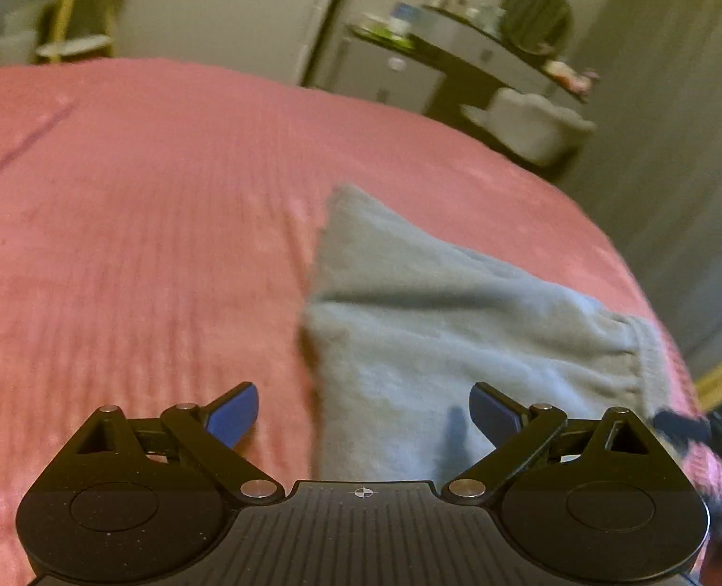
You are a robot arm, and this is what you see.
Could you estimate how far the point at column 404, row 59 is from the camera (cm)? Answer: 124.7 centimetres
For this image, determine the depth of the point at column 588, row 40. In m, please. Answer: 1.311 metres
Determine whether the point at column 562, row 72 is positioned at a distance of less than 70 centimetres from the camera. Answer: no
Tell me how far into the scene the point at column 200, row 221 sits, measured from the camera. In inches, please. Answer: 10.3 inches
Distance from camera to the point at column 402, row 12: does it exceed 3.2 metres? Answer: no
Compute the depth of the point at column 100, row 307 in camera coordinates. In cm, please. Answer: 19.2 centimetres
